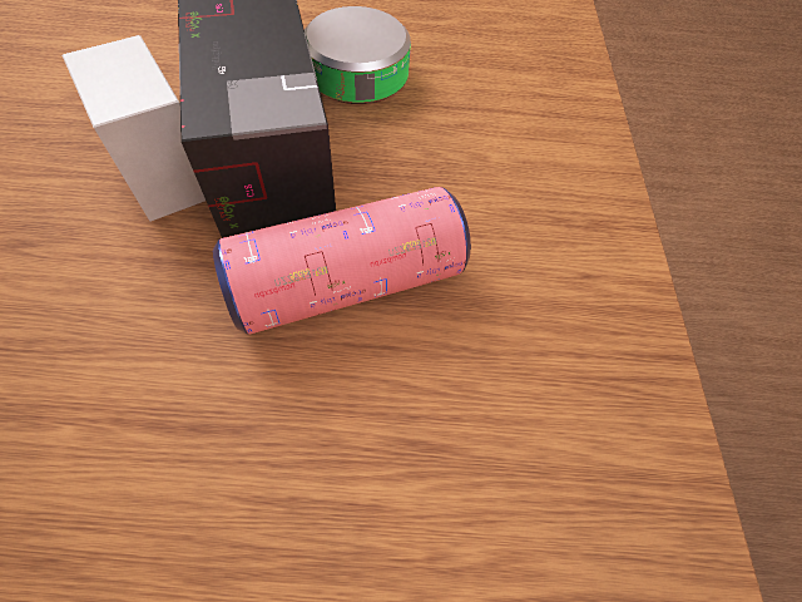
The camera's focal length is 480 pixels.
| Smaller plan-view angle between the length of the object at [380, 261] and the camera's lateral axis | 20° |
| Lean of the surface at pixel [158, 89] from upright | 90° |
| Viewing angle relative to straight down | 31° |
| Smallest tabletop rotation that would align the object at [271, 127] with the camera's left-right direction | 76° |
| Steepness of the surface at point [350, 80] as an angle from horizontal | 90° |
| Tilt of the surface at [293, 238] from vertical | 87° |
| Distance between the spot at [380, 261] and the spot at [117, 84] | 0.18 meters |
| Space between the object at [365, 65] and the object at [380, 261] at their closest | 0.13 meters |
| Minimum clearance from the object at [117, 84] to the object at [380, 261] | 0.07 meters |
